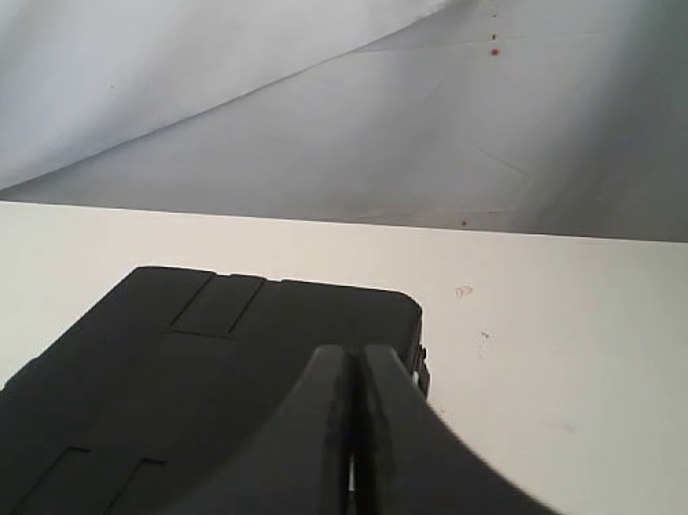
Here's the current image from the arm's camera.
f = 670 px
Estimate the true distance between the spot at pixel (544, 278) and the spot at pixel (656, 29). [cm] Use a full sentence. Going straight from the spot at pixel (544, 278) to the spot at pixel (656, 29) covers 45.2 cm.
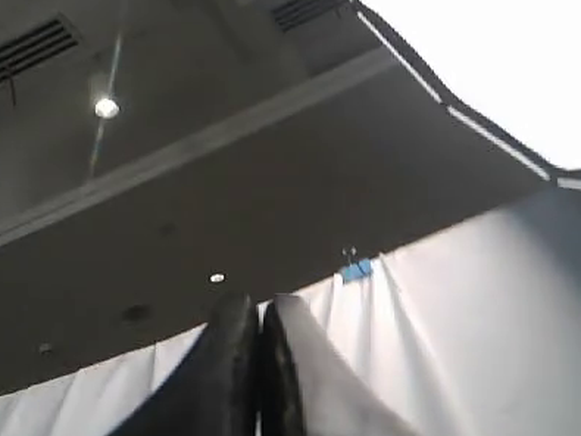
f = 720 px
Estimate the true distance between the spot at pixel (183, 39) and the spot at pixel (30, 84). [cm] Use a full sentence. Going straight from the spot at pixel (183, 39) to the spot at pixel (30, 84) covers 72.4 cm.
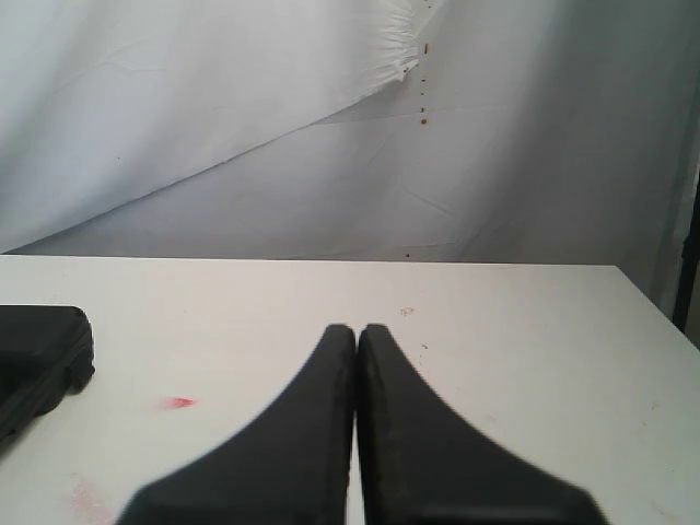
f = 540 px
Estimate the true distance between the spot at pixel (41, 284) and the spot at pixel (539, 112). [cm] Use a full sentence. Going straight from the spot at pixel (41, 284) to the spot at pixel (539, 112) covers 78.5 cm.
